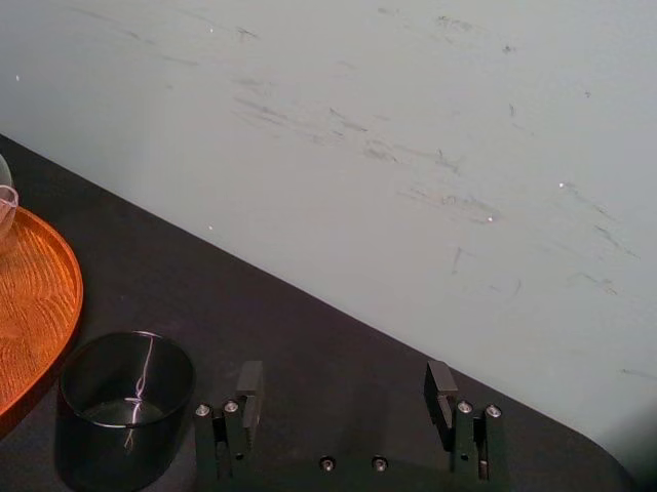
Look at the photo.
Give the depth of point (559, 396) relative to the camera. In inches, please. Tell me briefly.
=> Point (559, 396) has a depth from the camera of 14.6 inches.
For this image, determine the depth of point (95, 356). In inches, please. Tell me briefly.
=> Measured from the camera, point (95, 356) is 8.9 inches away.
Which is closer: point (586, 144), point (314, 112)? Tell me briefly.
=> Between point (586, 144) and point (314, 112), the one more in the foreground is point (586, 144).
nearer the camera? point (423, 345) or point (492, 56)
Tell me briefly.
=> In the depth comparison of point (423, 345) and point (492, 56), the closer one is point (492, 56).
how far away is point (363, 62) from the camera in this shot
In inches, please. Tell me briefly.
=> Measured from the camera, point (363, 62) is 13.0 inches away.
